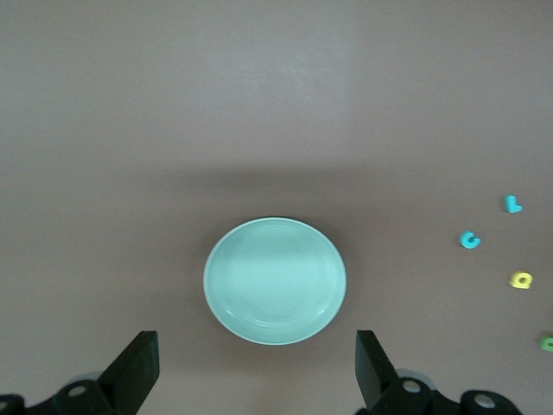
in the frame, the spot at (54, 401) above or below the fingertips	below
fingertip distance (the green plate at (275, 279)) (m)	0.330
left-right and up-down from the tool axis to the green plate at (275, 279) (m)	right 0.004, down 0.067
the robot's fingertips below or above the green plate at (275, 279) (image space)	below
